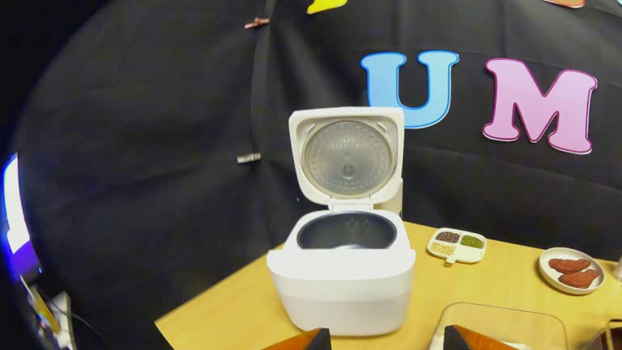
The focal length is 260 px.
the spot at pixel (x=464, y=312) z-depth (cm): 28.2
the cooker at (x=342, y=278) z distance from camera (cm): 31.4
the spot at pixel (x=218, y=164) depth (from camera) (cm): 101.5
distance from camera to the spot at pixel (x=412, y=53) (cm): 71.3
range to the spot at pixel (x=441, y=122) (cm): 70.4
